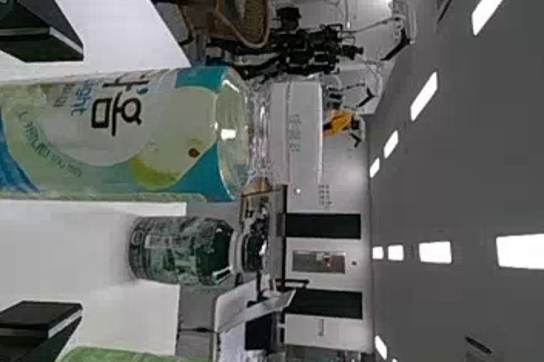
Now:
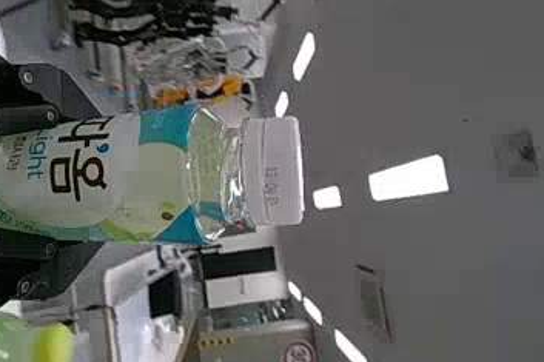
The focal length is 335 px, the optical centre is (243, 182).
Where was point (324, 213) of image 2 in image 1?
[427, 266]
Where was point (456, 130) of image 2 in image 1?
out of view
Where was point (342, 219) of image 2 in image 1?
[452, 278]
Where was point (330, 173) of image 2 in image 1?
[442, 225]
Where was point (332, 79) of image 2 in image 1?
[456, 123]
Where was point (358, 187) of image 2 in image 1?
[478, 247]
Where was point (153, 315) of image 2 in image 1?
[247, 346]
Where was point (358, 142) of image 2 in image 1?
[483, 196]
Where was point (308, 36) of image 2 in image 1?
[433, 75]
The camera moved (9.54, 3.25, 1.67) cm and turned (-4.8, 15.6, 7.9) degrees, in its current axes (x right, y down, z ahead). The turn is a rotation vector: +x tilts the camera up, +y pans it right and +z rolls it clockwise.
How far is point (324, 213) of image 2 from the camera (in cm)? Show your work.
Match in image 1: (427, 266)
Lens distortion: small
With the camera's turn undone = (427, 266) rotated by (4.8, -15.6, -7.9) degrees = (327, 213)
Shift in x = 327 − 324 = 3 px, too small to triangulate
Depth by eye ≈ 535.1 cm
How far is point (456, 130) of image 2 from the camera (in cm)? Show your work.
Match in image 1: out of view, so can't triangulate
Depth by eye ≈ 236.3 cm
